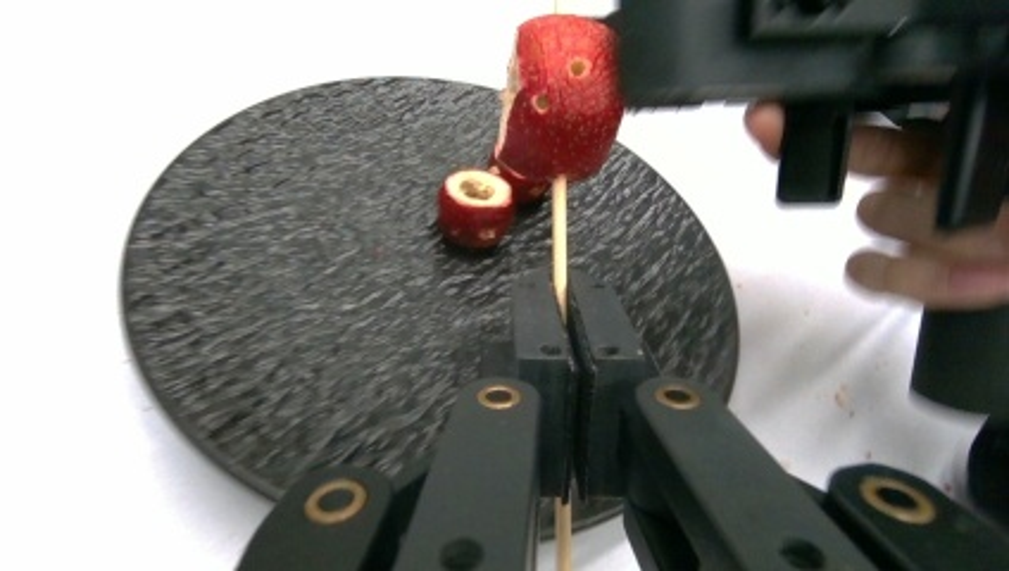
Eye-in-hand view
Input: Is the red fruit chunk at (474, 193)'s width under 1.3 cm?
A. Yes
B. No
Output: B. No
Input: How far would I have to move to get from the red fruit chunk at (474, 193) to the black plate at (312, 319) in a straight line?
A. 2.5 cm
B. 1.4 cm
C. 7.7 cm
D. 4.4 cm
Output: C. 7.7 cm
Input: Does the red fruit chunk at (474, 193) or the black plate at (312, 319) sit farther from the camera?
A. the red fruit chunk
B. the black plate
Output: A. the red fruit chunk
